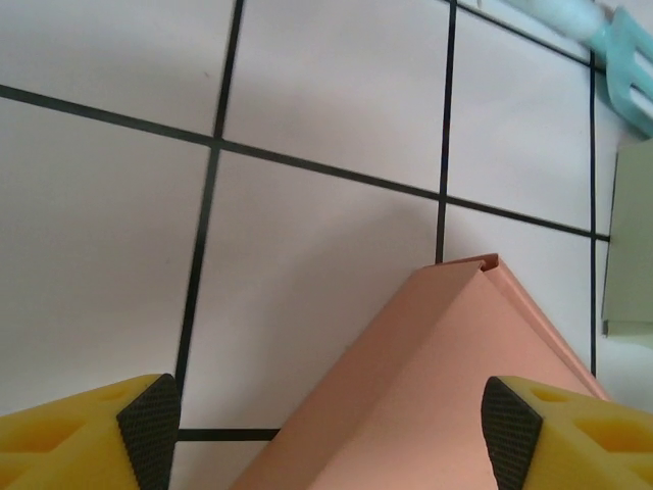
the spot at (80,79) depth (inches) = 5
camera depth of the spot at (82,146) (inches) = 5
distance from camera to the spot at (562,180) (inches) = 8
viewer distance to the spot at (373,35) (inches) = 7
measured depth of the spot at (543,90) (inches) = 8
